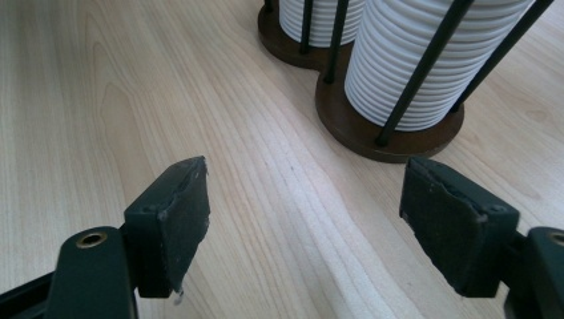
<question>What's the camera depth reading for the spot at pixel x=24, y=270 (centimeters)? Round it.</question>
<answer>16 centimetres</answer>
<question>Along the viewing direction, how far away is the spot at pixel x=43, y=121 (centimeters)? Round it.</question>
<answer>22 centimetres</answer>
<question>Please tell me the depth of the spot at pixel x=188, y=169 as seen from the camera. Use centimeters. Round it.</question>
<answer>9 centimetres</answer>
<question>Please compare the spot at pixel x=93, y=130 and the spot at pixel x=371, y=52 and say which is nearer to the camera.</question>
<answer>the spot at pixel x=371, y=52</answer>
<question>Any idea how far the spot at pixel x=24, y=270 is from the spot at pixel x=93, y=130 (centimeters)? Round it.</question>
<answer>10 centimetres</answer>
